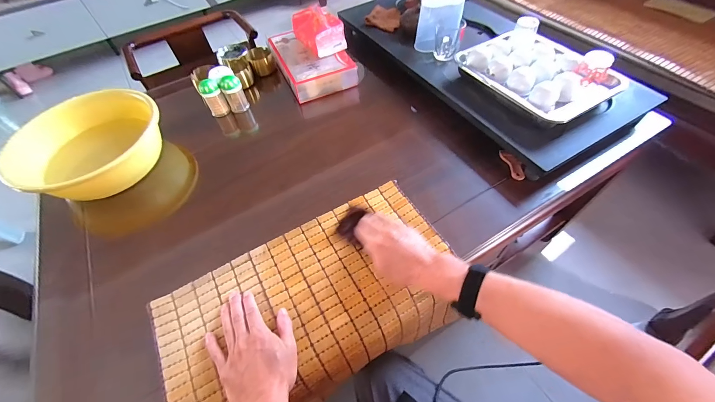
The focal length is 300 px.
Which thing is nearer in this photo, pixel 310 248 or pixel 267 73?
pixel 310 248

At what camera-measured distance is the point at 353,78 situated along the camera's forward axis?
0.798m

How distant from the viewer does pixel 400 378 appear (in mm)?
530

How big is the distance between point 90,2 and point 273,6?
1080mm

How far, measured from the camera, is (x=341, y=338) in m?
0.454

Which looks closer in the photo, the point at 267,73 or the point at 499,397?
the point at 267,73

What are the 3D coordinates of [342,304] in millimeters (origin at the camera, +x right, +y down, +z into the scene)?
(-23, 163, 477)

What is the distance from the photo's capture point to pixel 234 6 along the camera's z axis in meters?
2.082

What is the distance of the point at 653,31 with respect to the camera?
3.421 feet

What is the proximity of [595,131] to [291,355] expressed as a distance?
686 millimetres

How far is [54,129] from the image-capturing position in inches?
26.67

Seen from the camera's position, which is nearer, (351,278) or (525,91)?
(351,278)

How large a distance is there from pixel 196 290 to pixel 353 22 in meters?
0.842

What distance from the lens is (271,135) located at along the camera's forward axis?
34.18 inches

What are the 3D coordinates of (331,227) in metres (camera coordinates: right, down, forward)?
(-0.048, 0.049, 0.561)

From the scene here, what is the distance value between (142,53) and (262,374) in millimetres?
1606

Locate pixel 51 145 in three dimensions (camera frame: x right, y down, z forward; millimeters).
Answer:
(-678, -123, 668)

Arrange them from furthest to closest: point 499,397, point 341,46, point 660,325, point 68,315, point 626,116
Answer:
point 499,397, point 660,325, point 341,46, point 626,116, point 68,315

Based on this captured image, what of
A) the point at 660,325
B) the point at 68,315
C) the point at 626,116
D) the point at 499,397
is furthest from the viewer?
the point at 499,397

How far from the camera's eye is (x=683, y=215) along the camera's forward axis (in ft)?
3.480

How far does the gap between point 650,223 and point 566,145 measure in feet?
2.792

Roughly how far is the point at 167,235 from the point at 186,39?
4.091ft

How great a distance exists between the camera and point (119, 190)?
0.659 metres
